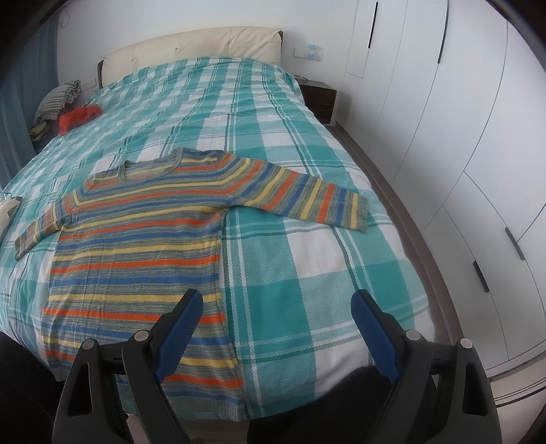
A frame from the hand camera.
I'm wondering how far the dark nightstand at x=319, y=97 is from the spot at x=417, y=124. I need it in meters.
~0.856 meters

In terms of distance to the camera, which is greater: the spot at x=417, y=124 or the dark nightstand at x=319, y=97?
the dark nightstand at x=319, y=97

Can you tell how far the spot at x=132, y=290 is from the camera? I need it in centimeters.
~23.5 centimeters

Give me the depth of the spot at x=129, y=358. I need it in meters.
~0.052 meters

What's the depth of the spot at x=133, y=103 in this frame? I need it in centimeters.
~92.5 centimeters

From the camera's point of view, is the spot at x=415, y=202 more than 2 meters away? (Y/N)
N

